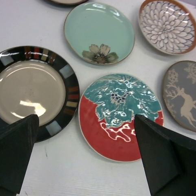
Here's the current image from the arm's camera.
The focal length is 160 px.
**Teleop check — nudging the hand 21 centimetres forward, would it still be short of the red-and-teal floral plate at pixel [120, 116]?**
no

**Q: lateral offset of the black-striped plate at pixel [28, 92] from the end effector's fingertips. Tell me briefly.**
Estimate: 14.1 centimetres left.

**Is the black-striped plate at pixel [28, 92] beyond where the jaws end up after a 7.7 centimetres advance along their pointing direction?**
yes

